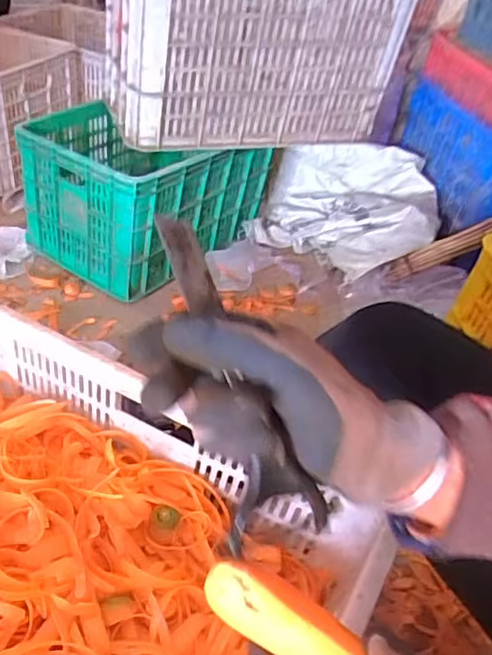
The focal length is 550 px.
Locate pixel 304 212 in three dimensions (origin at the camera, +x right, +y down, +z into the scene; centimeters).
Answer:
(11.0, -25.2, 145.3)

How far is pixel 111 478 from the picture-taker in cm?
56.5

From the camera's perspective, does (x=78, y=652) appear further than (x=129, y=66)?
No

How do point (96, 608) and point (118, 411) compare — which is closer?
point (96, 608)

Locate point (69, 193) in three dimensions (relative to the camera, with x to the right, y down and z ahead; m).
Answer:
(-0.362, -0.255, 1.102)

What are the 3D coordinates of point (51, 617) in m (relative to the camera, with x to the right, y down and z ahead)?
(-0.174, 0.260, 0.432)

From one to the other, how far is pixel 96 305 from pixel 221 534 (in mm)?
666

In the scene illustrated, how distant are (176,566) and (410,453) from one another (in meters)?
0.317

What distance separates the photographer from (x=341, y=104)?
1198 mm

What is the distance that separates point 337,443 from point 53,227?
1044mm

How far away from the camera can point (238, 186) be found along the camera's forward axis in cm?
128.4

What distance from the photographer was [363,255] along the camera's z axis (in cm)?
126.6

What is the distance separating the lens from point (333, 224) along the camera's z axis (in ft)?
4.507

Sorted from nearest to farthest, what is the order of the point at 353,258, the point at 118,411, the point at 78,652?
the point at 78,652 < the point at 118,411 < the point at 353,258

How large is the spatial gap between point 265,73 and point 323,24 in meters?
0.115

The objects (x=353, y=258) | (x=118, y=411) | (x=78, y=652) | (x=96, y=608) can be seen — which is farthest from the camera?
(x=353, y=258)

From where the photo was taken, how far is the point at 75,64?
150.0 centimetres

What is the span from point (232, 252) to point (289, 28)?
0.430 m

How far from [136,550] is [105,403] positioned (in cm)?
17.5

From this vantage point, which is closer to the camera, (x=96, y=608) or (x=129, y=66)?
(x=96, y=608)

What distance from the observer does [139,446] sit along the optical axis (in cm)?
62.6

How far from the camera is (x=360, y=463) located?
30.5cm

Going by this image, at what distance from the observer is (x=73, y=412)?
632 mm
